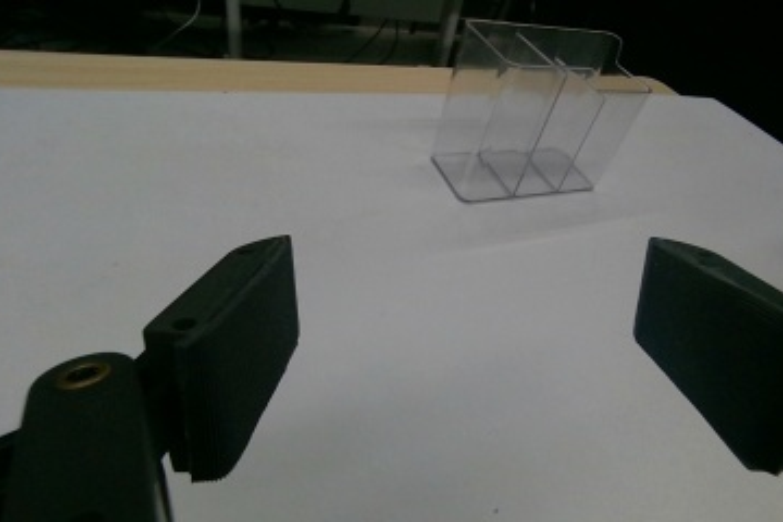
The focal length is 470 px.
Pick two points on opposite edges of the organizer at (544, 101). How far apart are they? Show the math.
Actual span ≈ 13.3 cm
Edge pixels: (444, 108), (628, 125)
Apparent span = sqrt((628 - 444)^2 + (125 - 108)^2) = 185 px
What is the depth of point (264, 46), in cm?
175.2
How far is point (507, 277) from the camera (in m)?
0.29
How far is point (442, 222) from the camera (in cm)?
31.2
